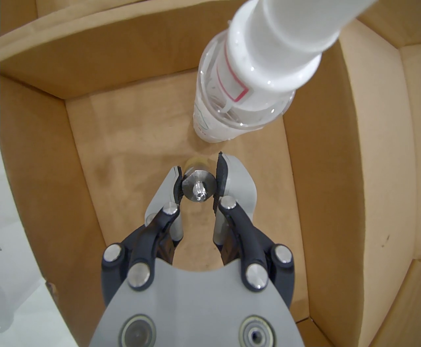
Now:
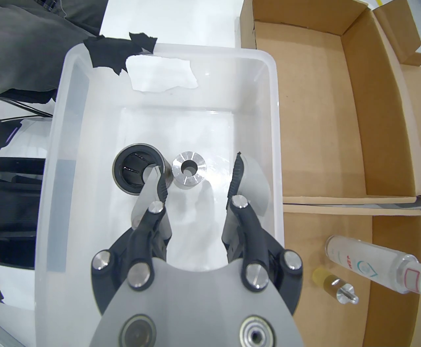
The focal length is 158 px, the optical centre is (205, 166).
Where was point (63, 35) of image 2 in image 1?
out of view
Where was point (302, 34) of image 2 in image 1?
out of view
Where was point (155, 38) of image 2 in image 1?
out of view
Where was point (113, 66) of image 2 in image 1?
out of view
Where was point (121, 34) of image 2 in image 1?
out of view
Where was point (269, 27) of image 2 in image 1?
out of view
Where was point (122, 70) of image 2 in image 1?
out of view
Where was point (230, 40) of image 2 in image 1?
out of view
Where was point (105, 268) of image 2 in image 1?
on the gripper
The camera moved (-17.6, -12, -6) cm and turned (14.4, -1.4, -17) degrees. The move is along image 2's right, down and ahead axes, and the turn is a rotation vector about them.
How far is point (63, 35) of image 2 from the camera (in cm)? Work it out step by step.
In image 1: out of view, so can't triangulate
Depth: about 29.5 cm
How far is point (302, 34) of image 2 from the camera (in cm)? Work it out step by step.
In image 1: out of view, so can't triangulate
Depth: about 26.7 cm
